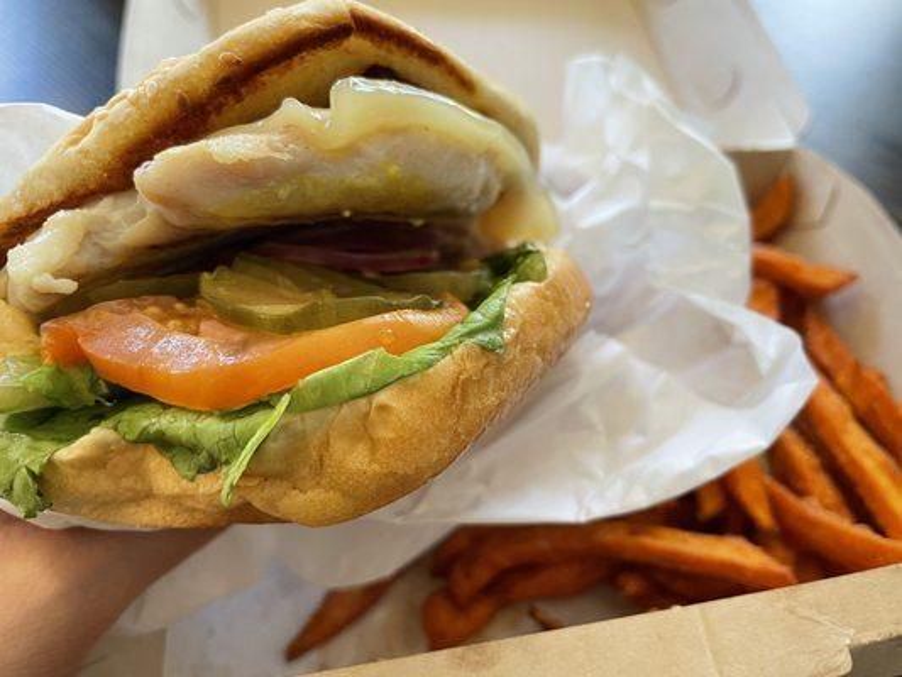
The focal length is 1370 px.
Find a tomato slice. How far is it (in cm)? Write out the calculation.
Position in the image: (220, 351)
Endpoints: (44, 354), (464, 313)
Apparent size = √((464 − 44)² + (354 − 313)²) = 422 px
Actual size ≈ 7.5 cm
Depth = focal length × actual size / apparent size = 1370 × 7.5 / 422 = 24.3 cm
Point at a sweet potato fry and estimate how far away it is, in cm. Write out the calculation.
Position in the image: (618, 547)
Endpoints: (462, 557), (787, 567)
Apparent size = √((787 − 462)² + (567 − 557)²) = 325 px
Actual size ≈ 7.8 cm
Depth = focal length × actual size / apparent size = 1370 × 7.8 / 325 = 32.9 cm
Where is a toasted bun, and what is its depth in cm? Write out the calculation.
Position in the image: (341, 434)
Endpoints: (56, 510), (584, 317)
Apparent size = √((584 − 56)² + (510 − 317)²) = 562 px
Actual size ≈ 10.1 cm
Depth = focal length × actual size / apparent size = 1370 × 10.1 / 562 = 24.6 cm
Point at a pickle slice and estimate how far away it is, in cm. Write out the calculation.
Position in the image: (295, 303)
Endpoints: (202, 297), (439, 305)
Apparent size = √((439 − 202)² + (305 − 297)²) = 237 px
Actual size ≈ 4.4 cm
Depth = focal length × actual size / apparent size = 1370 × 4.4 / 237 = 25.4 cm
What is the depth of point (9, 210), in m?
0.253
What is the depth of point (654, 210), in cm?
38.8
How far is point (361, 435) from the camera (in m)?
0.240
